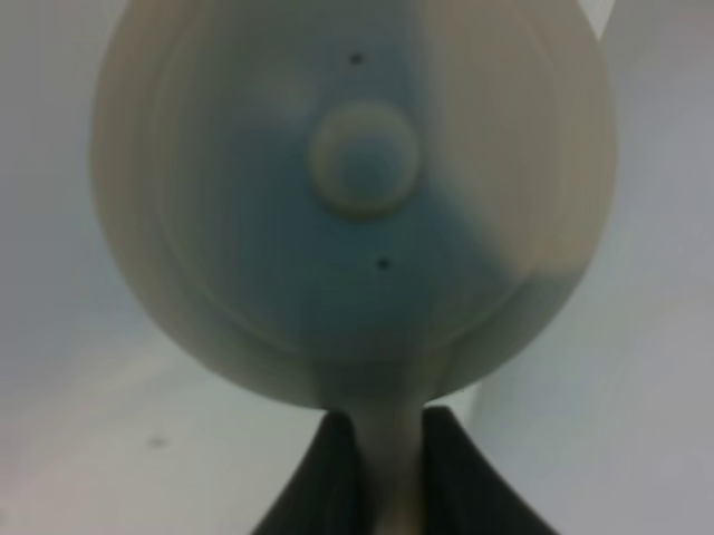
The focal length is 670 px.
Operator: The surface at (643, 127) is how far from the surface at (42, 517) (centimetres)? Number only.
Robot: 32.9
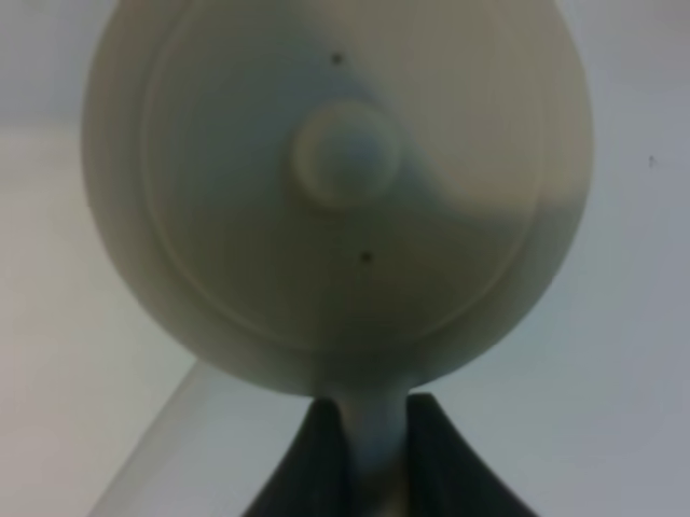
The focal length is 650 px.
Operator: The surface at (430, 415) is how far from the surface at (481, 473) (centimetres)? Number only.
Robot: 1.8
